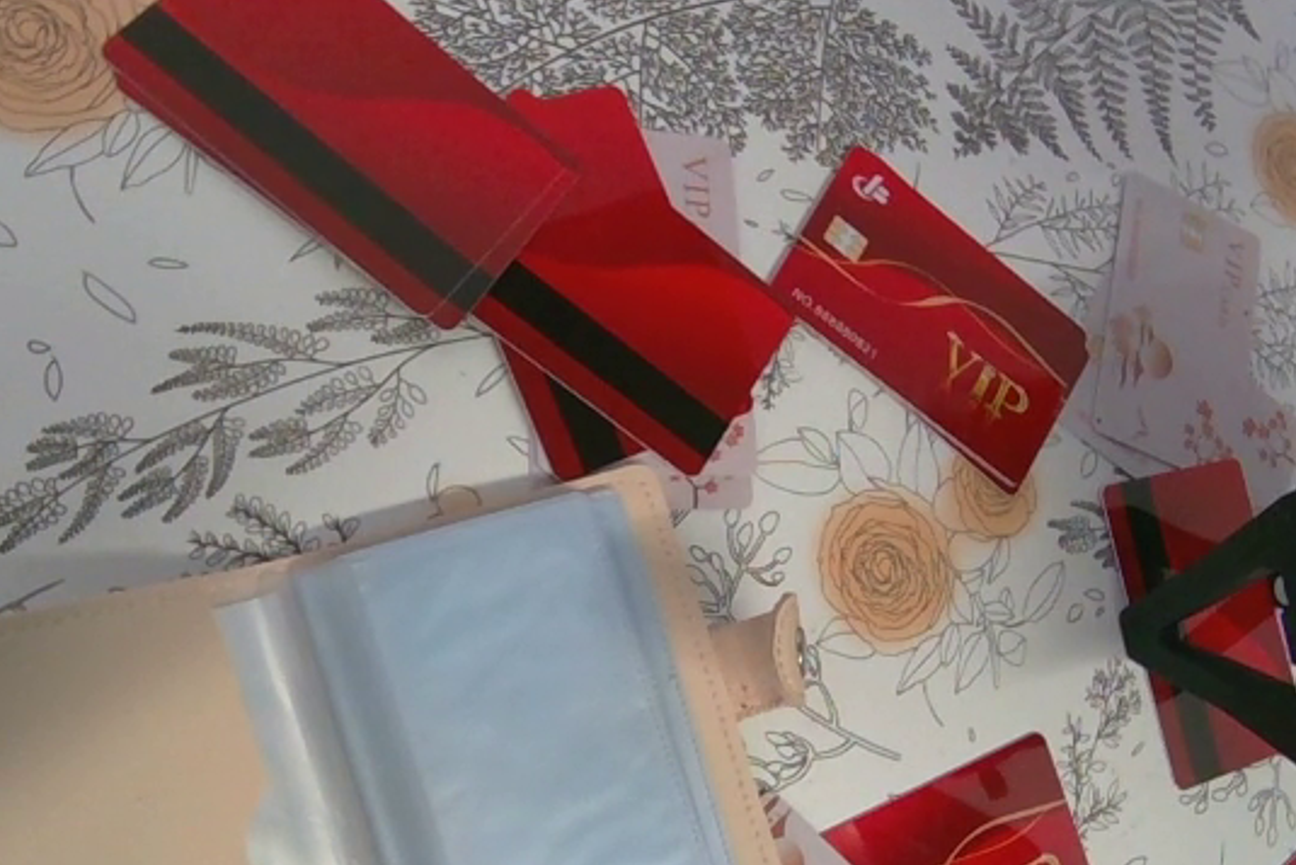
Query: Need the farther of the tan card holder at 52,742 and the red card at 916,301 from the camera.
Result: red card
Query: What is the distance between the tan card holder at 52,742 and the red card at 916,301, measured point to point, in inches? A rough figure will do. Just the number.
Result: 9
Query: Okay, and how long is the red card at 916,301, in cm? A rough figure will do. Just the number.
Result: 9
